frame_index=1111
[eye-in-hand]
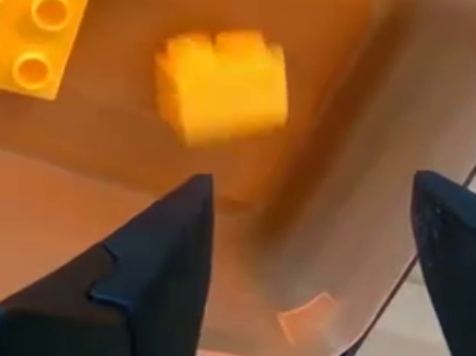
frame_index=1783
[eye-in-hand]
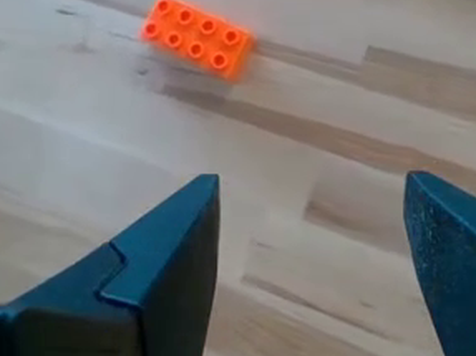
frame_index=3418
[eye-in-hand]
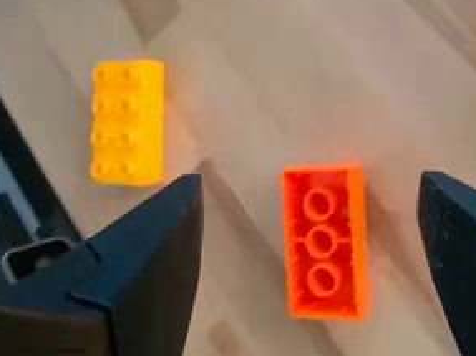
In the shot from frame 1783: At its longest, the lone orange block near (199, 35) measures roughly 6.8 centimetres.
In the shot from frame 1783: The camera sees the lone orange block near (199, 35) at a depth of 33.1 centimetres.
